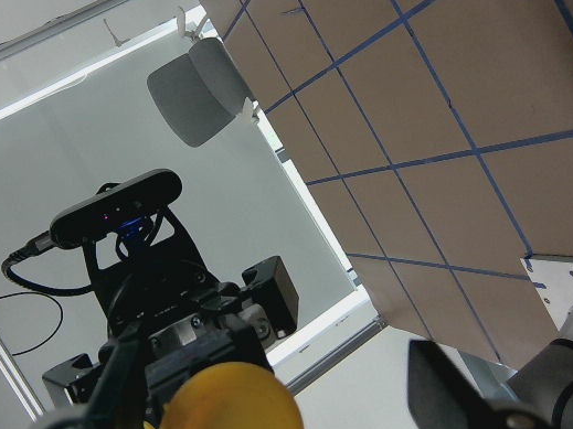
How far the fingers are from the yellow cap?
About 0.8 inches
